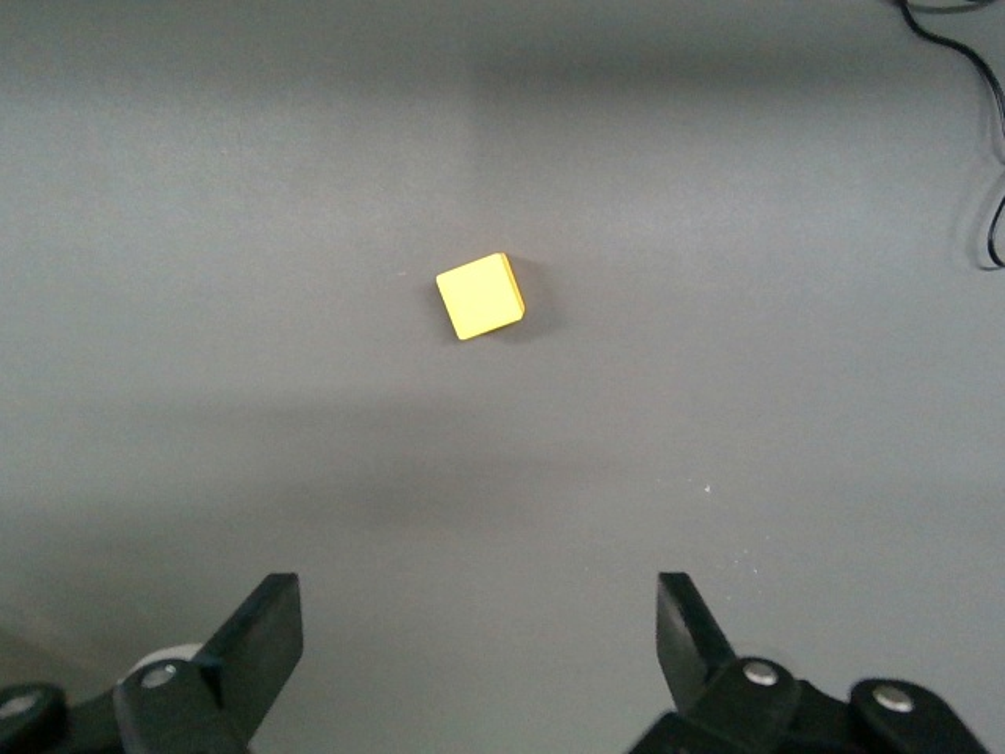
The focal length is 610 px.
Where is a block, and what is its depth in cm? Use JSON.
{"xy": [479, 291], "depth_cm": 43.8}
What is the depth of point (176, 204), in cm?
49.6
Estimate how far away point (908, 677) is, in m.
0.53
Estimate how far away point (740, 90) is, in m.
0.45
